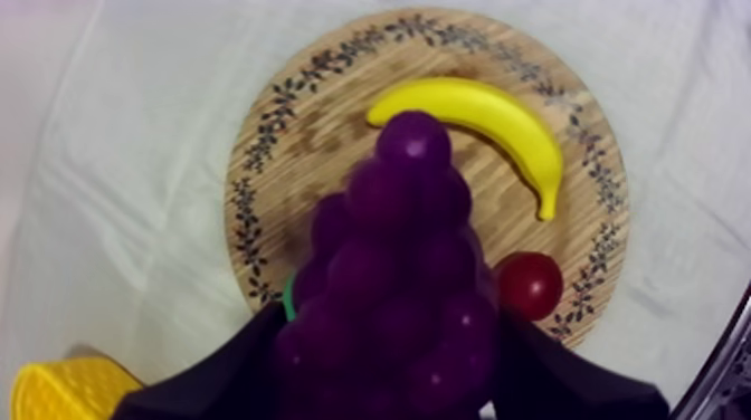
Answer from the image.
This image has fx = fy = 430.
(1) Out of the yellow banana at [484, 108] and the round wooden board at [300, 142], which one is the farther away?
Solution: the round wooden board
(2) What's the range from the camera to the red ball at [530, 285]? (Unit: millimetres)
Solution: approx. 285 mm
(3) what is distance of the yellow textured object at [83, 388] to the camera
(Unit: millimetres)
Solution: approx. 305 mm
